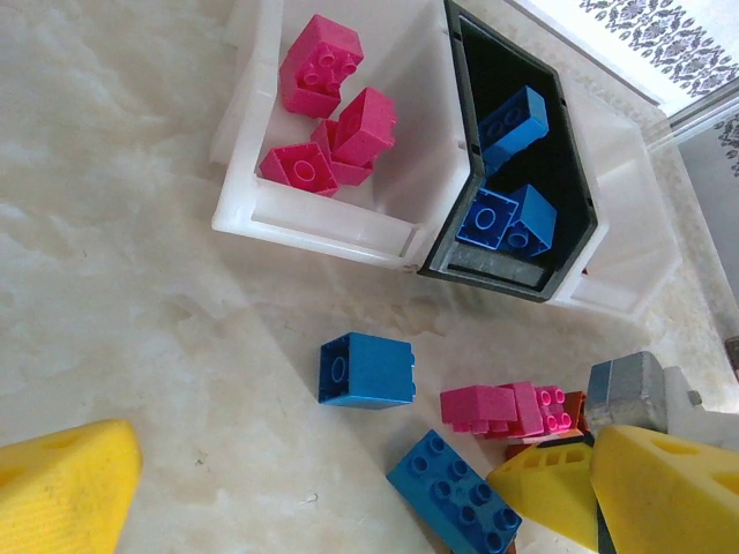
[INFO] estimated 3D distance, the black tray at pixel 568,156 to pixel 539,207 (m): 0.05
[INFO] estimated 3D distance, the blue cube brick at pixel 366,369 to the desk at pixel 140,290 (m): 0.11
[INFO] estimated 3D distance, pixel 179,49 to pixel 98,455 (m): 0.26
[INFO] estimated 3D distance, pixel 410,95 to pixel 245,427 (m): 0.22
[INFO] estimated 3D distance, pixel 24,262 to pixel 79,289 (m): 0.02
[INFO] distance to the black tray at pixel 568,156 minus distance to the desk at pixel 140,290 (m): 0.12
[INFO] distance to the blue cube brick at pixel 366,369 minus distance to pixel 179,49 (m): -0.04
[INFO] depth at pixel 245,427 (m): 0.21
